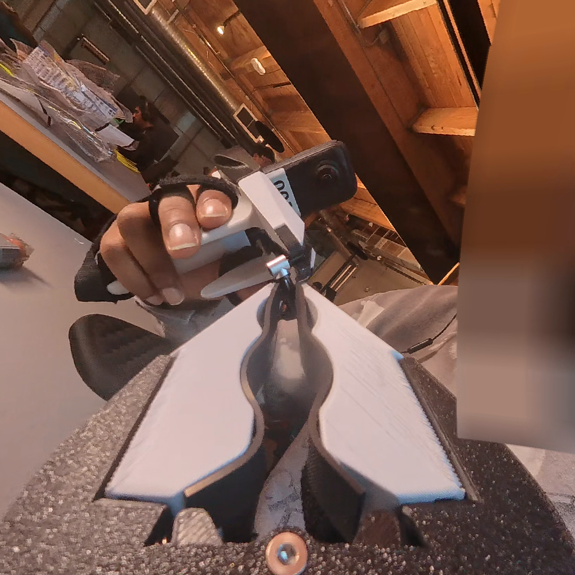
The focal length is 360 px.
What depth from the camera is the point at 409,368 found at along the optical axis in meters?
0.091

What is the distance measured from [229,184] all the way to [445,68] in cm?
432.6

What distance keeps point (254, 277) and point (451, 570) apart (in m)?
0.156

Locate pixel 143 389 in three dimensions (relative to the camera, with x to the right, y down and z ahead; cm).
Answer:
(-3.4, 2.5, 8.4)

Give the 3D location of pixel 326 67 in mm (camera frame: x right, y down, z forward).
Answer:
(408, -2245, 4020)

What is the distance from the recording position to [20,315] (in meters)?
0.297

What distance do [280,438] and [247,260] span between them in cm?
22.1

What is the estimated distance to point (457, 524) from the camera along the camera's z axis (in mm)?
55

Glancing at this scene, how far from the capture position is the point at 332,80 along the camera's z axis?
13.433 feet

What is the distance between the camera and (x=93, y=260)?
0.240 metres

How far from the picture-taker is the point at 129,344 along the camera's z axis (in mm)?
342

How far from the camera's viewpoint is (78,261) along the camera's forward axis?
19.10 inches

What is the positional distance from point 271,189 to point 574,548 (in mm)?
167

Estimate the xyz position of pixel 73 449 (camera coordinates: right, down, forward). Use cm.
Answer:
(-4.2, 3.2, 6.9)

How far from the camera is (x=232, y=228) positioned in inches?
7.10

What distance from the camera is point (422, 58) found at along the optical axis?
12.591 ft
